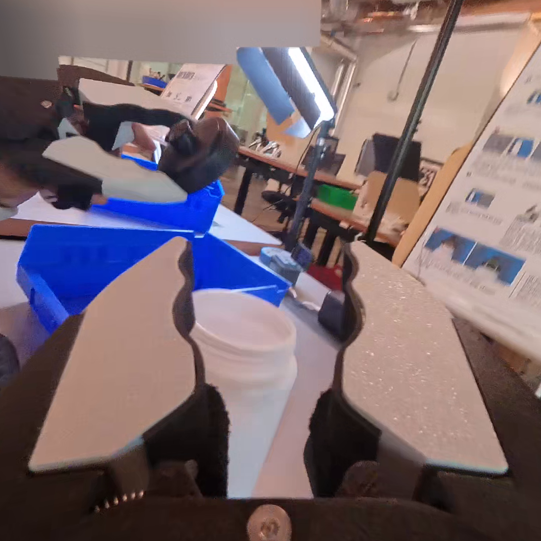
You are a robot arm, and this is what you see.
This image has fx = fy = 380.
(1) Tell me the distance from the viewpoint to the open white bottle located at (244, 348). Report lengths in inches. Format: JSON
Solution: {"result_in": 6.7}
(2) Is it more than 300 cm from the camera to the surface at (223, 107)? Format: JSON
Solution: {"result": true}
